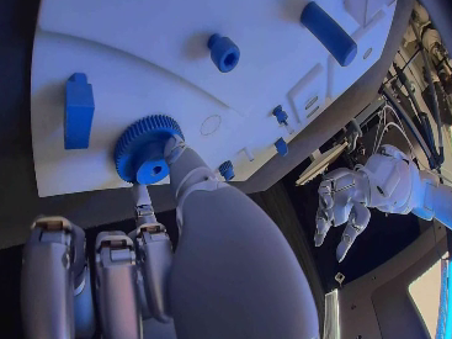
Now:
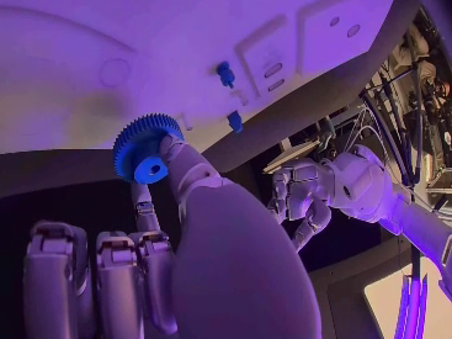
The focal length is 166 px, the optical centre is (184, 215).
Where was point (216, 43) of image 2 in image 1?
[275, 95]
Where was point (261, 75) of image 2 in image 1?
[303, 108]
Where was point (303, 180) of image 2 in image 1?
[343, 188]
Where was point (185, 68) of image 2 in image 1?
[253, 115]
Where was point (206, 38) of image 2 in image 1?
[270, 93]
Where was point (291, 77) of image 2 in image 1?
[323, 101]
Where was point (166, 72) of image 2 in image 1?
[241, 120]
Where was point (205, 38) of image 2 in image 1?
[269, 93]
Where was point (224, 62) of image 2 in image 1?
[278, 106]
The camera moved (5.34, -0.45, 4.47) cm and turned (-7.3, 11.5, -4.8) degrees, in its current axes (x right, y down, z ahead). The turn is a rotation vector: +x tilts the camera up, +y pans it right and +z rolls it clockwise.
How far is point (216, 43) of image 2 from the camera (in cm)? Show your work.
Same point in image 1: (275, 95)
Lens distortion: too large to triangulate
Depth ≈ 10.8 cm
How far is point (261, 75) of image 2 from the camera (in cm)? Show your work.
Same point in image 1: (303, 108)
Lens distortion: too large to triangulate
Depth ≈ 15.4 cm
